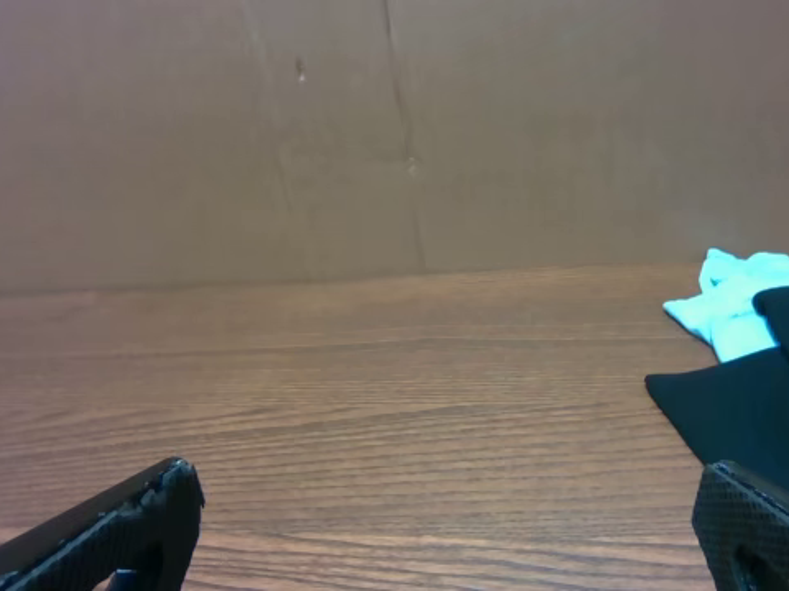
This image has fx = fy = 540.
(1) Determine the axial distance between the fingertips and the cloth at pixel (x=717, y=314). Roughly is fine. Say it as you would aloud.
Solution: three hundred forty-seven millimetres
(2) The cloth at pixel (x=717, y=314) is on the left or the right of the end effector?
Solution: right
